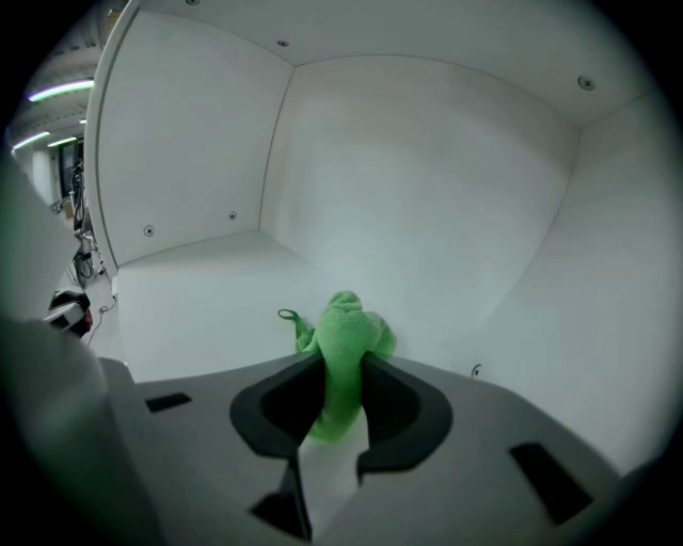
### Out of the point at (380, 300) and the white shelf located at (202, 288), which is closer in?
white shelf located at (202, 288)

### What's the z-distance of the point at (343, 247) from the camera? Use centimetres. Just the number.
21.4

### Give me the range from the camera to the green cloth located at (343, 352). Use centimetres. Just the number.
9.6

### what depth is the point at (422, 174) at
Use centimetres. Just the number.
13.9

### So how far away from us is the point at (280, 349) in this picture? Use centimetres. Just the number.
13.2

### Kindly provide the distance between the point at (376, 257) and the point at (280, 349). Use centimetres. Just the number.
14.5

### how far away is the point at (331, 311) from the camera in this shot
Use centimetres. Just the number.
11.1

